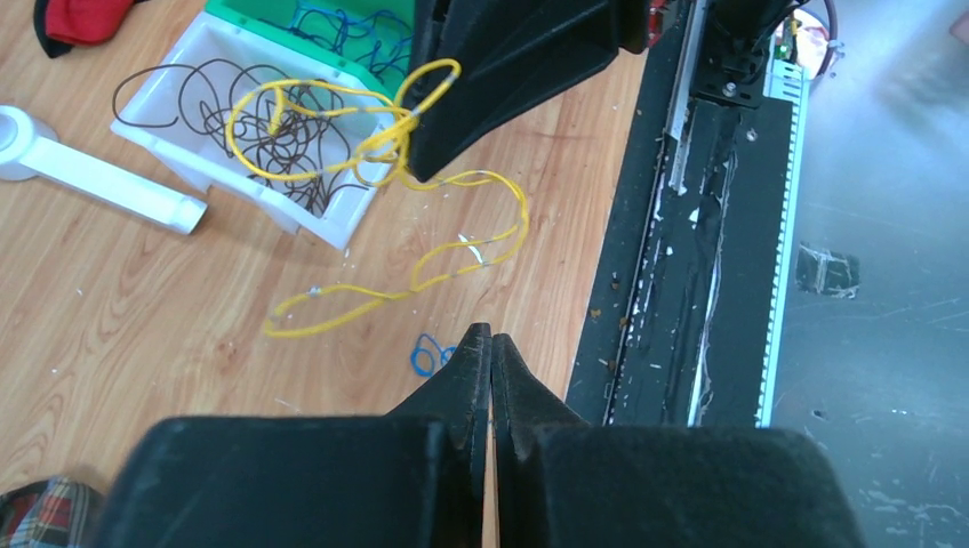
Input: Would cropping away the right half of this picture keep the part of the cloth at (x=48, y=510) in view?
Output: yes
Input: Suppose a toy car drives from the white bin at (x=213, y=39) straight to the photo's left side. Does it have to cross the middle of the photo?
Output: no
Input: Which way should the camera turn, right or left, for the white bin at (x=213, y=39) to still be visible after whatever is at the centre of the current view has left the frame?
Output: left
